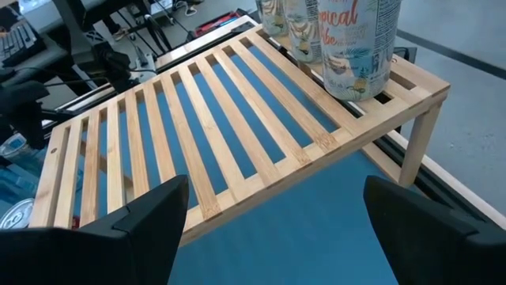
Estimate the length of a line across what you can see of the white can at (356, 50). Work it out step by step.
Actual size ≈ 5.2 cm
Edges: (322, 50), (392, 50)
Size in pixels = 392 − 322 = 70 px
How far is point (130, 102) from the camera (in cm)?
33.8
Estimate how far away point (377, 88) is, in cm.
21.6
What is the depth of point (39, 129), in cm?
42.2
